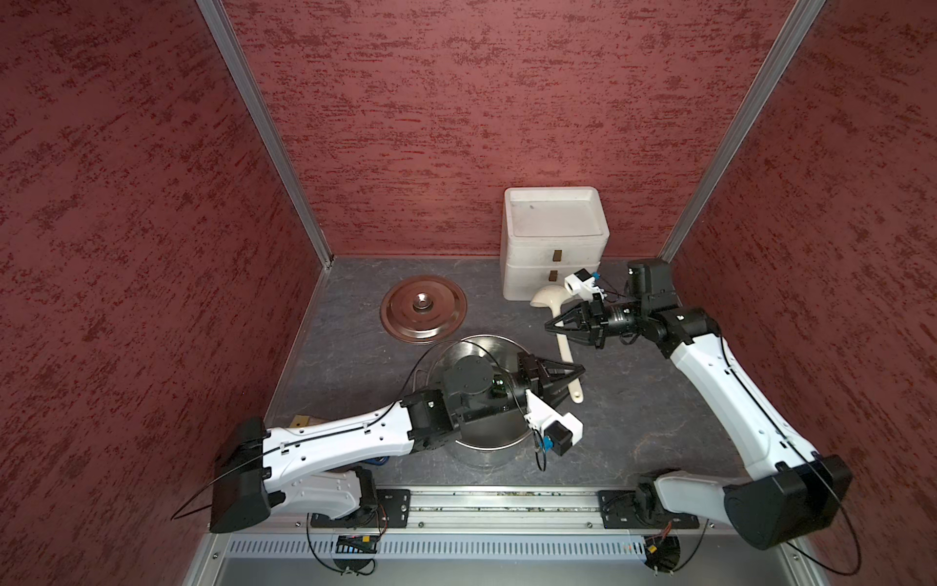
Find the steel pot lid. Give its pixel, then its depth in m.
(418, 309), 1.080 m
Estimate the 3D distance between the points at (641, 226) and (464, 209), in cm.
59.0
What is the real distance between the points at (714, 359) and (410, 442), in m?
0.432
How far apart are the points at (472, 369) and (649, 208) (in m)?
0.910
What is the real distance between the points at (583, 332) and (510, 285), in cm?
48.2
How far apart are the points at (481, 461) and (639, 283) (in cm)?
52.7
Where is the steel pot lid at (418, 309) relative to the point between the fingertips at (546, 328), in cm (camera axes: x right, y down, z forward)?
-30.8, -1.2, 43.3
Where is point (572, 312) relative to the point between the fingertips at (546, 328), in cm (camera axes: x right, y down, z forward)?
4.5, -3.0, -1.1
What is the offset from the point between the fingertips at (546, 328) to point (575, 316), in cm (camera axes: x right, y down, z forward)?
5.5, -2.2, 0.9
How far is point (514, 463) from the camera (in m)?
0.820
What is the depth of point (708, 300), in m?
1.042
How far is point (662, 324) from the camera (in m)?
0.536
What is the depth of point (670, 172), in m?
1.020
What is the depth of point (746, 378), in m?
0.468
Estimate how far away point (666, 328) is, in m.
0.533
